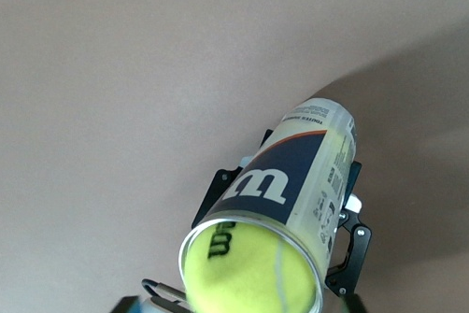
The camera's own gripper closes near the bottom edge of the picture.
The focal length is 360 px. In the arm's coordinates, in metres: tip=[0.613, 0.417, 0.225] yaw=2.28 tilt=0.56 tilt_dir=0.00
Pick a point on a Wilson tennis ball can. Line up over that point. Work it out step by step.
Wilson tennis ball can: pixel (280, 205)
Spot straight below the gripper: (243, 300)
Offset right in the image ≈ 0.006 m
Offset up in the image ≈ 0.033 m
Image right, in the arm's axes = (cos(yaw), sin(yaw)) = (cos(2.28), sin(2.28)) = (-0.651, 0.759)
Image up, in the arm's axes = (-sin(yaw), cos(yaw)) = (-0.759, -0.651)
Move = offset right · image right + offset up · image up = 0.006 · (-0.651, 0.759) + 0.033 · (-0.759, -0.651) = (-0.029, -0.017) m
New position = tip + move = (0.613, 0.417) + (-0.029, -0.017) = (0.584, 0.400) m
Length of the move = √((-0.029)² + (-0.017)²) = 0.034 m
Lined up to begin with (within 0.02 m)? 0.034 ≥ 0.02, so no
